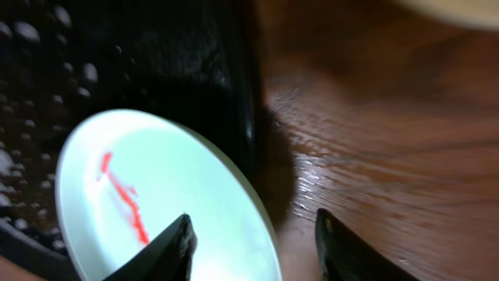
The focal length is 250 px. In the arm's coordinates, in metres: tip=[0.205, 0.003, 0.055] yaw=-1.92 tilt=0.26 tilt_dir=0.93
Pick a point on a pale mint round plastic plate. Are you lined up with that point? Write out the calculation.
Pale mint round plastic plate: pixel (177, 178)
Going straight down, the gripper lands at: (275, 156)
Offset right in the image ≈ -0.058 m
Offset up in the image ≈ -0.013 m
Image right, in the arm's axes = (cos(yaw), sin(yaw)) = (cos(-1.92), sin(-1.92)) = (-0.342, -0.940)
Image up, in the arm's axes = (-sin(yaw), cos(yaw)) = (0.940, -0.342)
Move = offset right · image right + offset up · image up = -0.058 · (-0.342, -0.940) + (-0.013) · (0.940, -0.342) = (0.008, 0.059) m
Target = tip + move = (0.205, 0.003) + (0.008, 0.059) = (0.213, 0.062) m
Length of the move = √(0.008² + 0.059²) = 0.060 m
Lined up (within 0.02 m)? 0.060 ≥ 0.02, so no
